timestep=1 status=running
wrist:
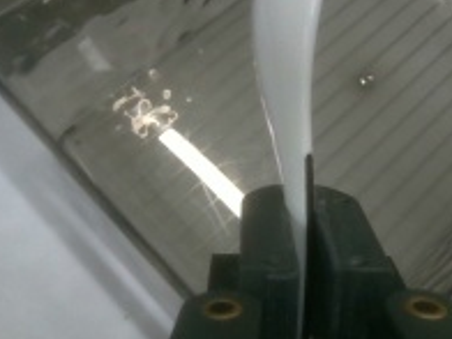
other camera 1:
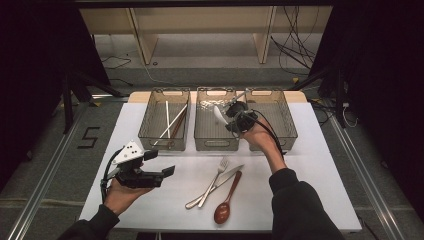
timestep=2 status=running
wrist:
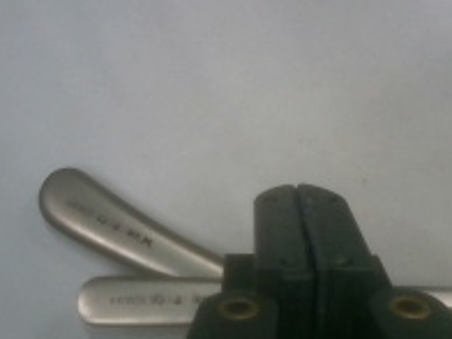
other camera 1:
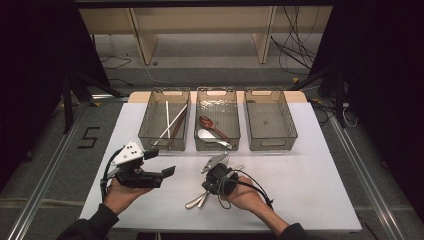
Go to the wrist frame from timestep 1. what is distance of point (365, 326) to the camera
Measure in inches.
2.8 inches.
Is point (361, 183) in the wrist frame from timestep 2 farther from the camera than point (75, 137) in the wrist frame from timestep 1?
No.
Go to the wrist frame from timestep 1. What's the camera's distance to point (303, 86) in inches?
3.2 inches.
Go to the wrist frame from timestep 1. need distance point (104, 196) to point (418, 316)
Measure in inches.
6.8 inches.
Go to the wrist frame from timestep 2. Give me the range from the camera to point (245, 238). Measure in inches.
5.6 inches.
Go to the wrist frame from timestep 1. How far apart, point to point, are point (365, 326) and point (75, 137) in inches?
7.2 inches.
